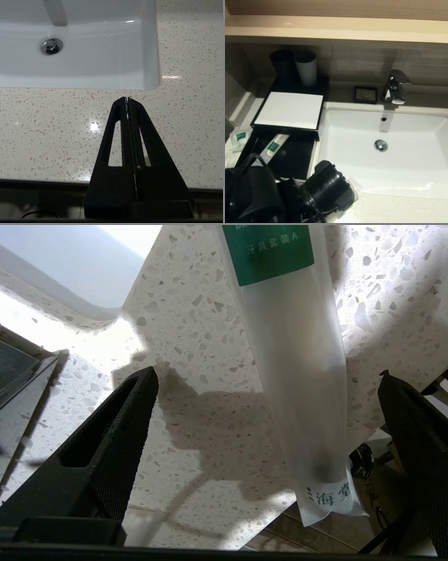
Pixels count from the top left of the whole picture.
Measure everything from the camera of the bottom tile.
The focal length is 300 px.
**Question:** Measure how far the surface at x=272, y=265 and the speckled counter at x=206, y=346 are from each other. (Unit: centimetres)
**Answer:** 4.4 cm.

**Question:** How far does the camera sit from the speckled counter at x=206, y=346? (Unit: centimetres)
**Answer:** 12.9 cm.

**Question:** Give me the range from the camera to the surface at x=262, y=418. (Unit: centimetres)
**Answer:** 14.6 cm.

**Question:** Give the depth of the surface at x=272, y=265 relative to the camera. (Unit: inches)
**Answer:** 3.8 in.

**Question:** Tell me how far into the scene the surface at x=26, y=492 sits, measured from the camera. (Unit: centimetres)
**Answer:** 7.7 cm.

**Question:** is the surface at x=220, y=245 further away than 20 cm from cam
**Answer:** Nope.

